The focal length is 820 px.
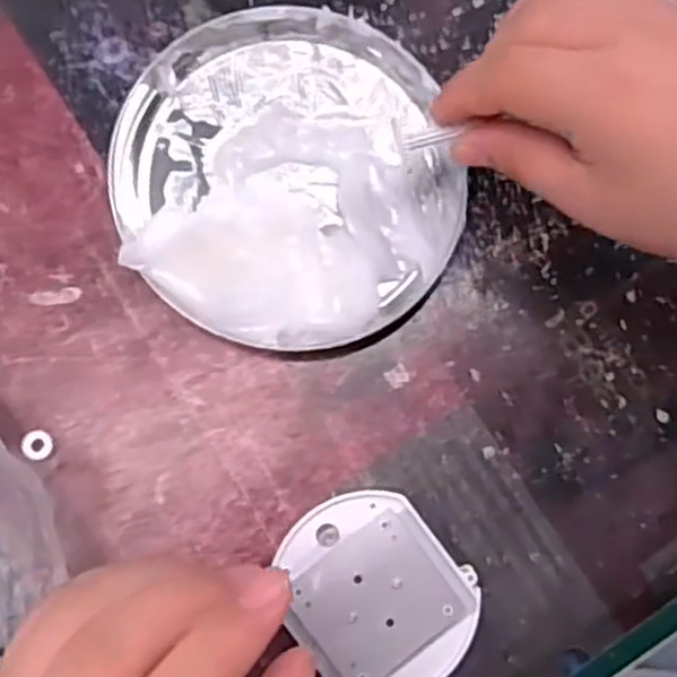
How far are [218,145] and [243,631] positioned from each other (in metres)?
0.20

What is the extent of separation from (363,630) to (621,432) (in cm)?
12.9

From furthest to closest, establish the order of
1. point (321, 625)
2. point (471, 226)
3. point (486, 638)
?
point (471, 226), point (486, 638), point (321, 625)

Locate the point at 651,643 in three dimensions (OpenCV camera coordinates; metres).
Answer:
(0.119, 0.117, 0.295)

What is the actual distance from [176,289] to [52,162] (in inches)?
2.92

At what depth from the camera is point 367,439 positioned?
0.31m

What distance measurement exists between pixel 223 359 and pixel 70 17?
0.475 feet

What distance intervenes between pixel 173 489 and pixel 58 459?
4.2cm

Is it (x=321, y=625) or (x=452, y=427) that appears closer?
(x=321, y=625)

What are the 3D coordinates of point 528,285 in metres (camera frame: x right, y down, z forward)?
(0.075, -0.021, 0.318)

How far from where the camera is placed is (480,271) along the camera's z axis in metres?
0.32

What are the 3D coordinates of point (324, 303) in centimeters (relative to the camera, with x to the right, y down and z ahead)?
(-0.4, -1.2, 29.9)

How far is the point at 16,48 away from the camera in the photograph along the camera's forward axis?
334 mm

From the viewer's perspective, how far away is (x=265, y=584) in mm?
183

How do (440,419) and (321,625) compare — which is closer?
(321,625)

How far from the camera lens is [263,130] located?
327 mm

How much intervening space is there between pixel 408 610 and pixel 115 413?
0.13m

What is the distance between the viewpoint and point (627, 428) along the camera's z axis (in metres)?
0.31

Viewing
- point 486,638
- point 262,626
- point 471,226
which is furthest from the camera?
point 471,226

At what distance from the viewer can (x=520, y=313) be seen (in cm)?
31.6

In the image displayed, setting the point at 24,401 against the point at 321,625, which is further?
the point at 24,401

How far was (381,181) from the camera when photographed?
0.32m

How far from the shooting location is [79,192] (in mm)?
324
